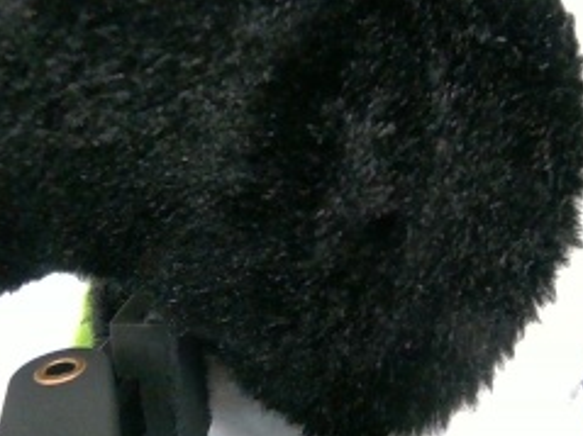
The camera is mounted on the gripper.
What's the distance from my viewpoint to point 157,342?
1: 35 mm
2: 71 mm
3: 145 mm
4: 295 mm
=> 2
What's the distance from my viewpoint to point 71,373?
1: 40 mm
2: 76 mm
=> 2
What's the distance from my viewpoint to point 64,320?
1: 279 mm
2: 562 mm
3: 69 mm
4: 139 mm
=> 1
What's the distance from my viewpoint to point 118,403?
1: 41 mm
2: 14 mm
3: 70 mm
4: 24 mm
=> 3
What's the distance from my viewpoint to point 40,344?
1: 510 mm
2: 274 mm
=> 2
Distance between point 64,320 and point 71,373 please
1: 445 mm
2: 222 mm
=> 2
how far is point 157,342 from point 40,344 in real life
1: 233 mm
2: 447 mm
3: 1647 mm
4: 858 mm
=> 1
